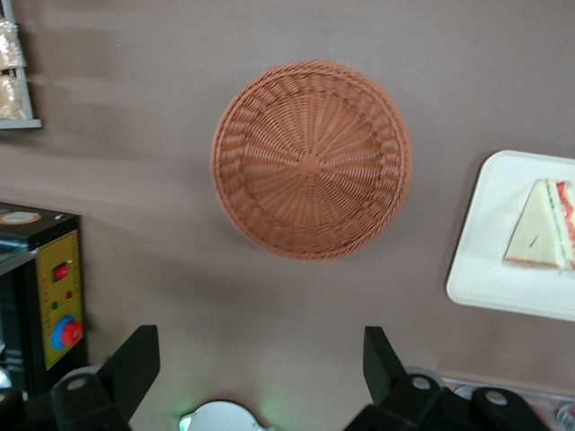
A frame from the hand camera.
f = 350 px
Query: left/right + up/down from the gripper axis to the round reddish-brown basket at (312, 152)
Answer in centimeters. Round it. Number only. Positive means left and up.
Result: (-5, 9)
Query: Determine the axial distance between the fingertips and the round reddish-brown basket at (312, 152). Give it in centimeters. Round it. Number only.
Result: 40
